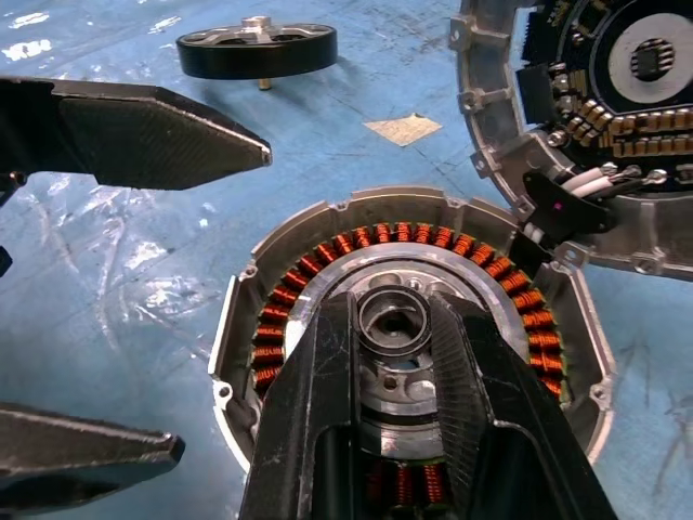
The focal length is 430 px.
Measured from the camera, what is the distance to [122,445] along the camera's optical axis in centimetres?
5.8

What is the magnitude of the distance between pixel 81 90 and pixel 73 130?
0.011m

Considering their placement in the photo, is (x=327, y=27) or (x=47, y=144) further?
(x=327, y=27)

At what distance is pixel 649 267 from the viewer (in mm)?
92

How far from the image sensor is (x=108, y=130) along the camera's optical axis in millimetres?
106

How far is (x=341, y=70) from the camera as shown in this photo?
0.241 m

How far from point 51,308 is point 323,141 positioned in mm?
130

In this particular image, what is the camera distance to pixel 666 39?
3.06 inches

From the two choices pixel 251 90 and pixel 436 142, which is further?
pixel 251 90

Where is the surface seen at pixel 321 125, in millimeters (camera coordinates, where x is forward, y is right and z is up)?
(210, -10, 67)

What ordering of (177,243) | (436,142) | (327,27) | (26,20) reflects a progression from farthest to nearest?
1. (26,20)
2. (327,27)
3. (436,142)
4. (177,243)

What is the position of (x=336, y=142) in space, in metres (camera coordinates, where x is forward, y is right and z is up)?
(0.200, -0.003, 0.056)

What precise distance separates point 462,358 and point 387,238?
0.195 ft

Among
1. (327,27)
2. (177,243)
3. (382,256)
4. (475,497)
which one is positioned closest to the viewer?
(475,497)

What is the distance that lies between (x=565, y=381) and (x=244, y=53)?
184mm

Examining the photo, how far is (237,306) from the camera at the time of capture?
110mm

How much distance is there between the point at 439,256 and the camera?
12.0cm

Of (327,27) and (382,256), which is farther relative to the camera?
(327,27)

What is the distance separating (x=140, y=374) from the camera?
5.24 inches

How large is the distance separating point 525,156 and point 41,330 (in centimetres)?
16.5

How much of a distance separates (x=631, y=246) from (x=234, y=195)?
0.472 feet

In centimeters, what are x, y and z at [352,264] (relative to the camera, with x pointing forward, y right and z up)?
(12.0, 0.3, -0.1)

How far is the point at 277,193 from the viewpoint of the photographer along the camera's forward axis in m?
0.181
